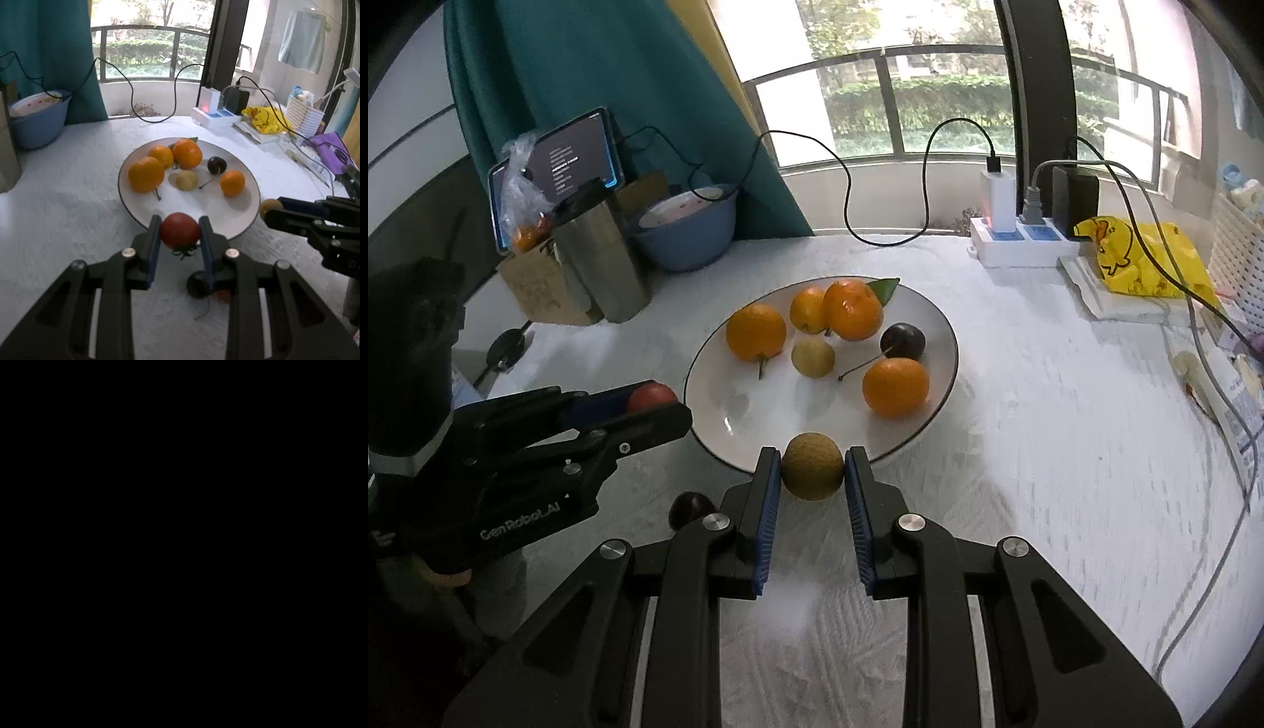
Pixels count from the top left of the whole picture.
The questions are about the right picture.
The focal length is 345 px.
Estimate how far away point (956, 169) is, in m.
1.401
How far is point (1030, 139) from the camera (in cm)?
26.9
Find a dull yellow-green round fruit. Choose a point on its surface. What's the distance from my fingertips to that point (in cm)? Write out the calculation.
Where the fingertips would meet: at (814, 460), depth: about 12.9 cm
Dull yellow-green round fruit: at (812, 466), depth: about 11.4 cm
Ahead = object depth - fingertip depth = 11.4 - 12.9 = -1.5 cm
Right of the fingertips: about -0.1 cm
Down from the fingertips: about -0.2 cm
Distance = sqrt(ahead^2 + right^2 + down^2) = sqrt((-1.5)^2 + (-0.1)^2 + (-0.2)^2) = 1.5 cm
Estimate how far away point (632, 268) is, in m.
0.358
